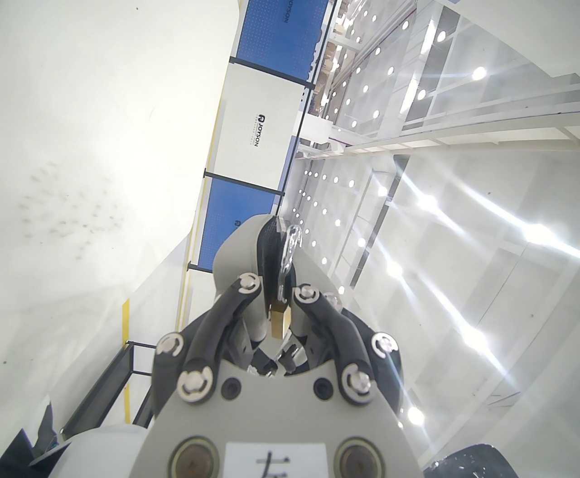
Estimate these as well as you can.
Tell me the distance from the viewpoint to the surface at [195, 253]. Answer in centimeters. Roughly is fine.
363 cm
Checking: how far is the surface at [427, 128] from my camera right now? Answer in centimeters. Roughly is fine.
807 cm
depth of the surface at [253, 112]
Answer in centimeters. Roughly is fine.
282 cm
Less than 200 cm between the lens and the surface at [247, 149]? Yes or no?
No
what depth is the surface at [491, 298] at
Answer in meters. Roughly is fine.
6.19 m
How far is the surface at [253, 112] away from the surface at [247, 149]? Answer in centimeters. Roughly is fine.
47 cm
